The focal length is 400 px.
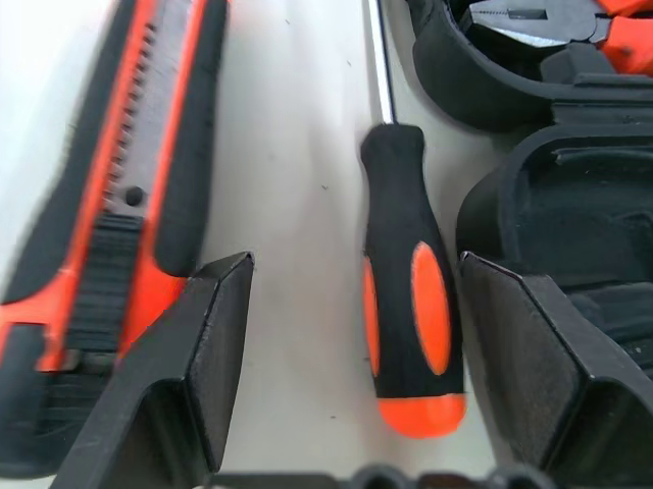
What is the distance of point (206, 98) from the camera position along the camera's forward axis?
0.117 meters

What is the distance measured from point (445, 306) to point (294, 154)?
2.54 inches

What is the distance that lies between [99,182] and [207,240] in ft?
0.099

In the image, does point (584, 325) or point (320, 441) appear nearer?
point (584, 325)

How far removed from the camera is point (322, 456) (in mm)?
104

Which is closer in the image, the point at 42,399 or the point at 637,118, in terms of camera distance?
the point at 42,399

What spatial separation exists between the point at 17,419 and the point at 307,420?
6.2cm

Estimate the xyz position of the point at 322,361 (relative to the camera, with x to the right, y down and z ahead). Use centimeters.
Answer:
(-0.1, 3.1, 11.0)

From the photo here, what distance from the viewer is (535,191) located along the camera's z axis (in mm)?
122

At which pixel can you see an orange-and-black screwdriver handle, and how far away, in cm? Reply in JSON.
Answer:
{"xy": [409, 305], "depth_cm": 10.0}

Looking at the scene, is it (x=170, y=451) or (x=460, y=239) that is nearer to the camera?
(x=170, y=451)

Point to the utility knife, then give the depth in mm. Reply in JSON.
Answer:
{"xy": [121, 173], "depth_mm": 99}

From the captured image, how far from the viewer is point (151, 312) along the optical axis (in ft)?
0.294

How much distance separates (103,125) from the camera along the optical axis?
0.101m

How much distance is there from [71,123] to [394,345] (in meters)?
0.107

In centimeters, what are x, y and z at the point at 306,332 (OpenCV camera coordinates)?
(-0.6, 2.4, 11.2)

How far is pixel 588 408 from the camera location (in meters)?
0.060

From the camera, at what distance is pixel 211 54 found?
12.0 centimetres

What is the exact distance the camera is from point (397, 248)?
0.106 m
